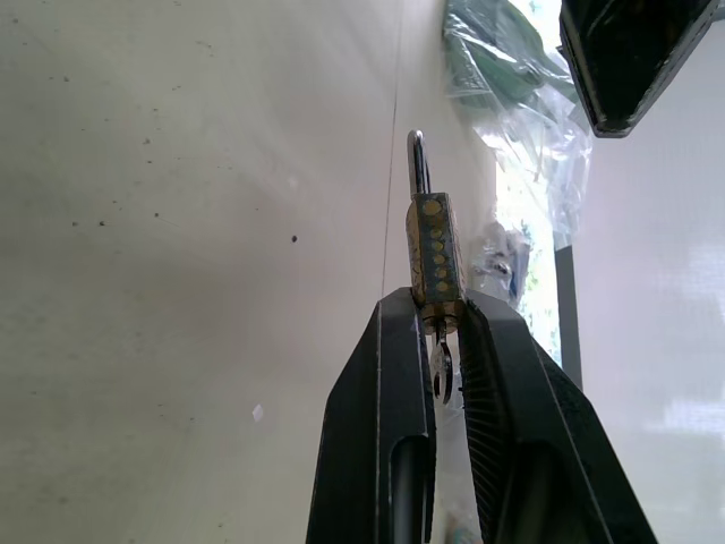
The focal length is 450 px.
Point x=154, y=381 is how far from the brass padlock at x=435, y=255, in millimeters? Number only.
85
